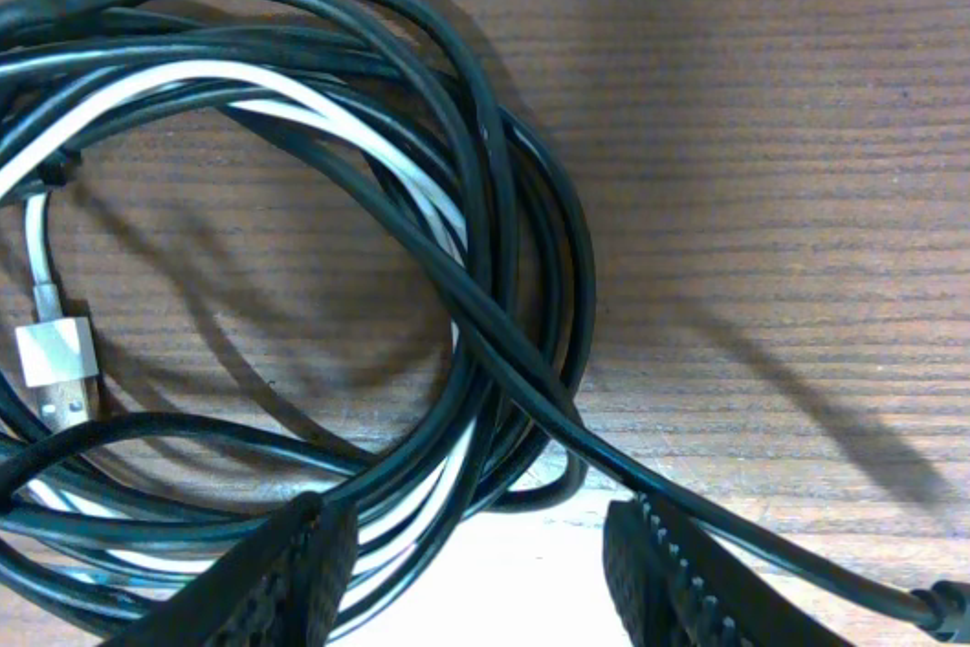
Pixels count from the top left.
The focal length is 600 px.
the silver USB plug located at column 55, row 354 side-to-side offset from the fingertips (cm; use signs: + is left):
9.3
fingertip plane to the small plug located at column 965, row 609 (cm):
1.6
gripper aim correction toward the small plug located at column 965, row 609 (cm; use signs: + is left and up):
[-10.5, -4.0]
